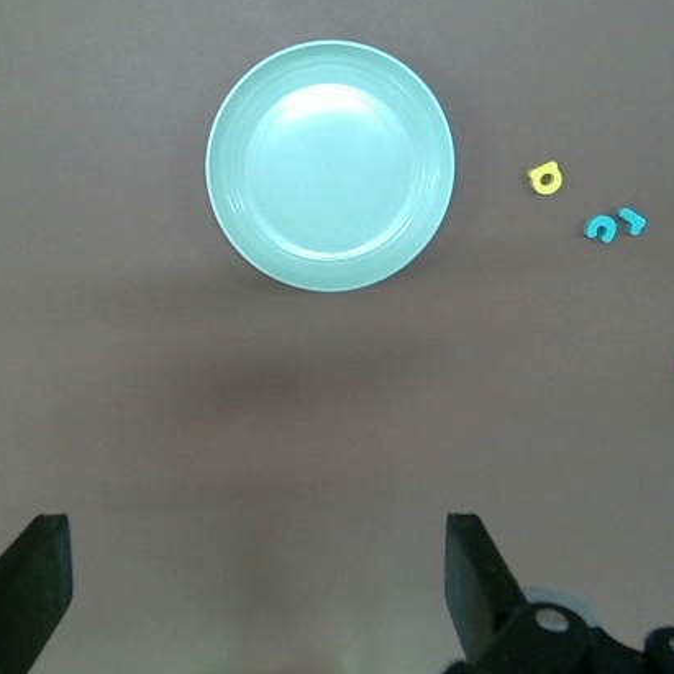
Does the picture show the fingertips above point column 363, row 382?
no
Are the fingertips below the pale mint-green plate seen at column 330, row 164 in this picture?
yes
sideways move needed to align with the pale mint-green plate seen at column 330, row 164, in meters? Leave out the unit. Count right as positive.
0.034
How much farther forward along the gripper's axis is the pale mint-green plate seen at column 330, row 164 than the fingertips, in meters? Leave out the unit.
0.371
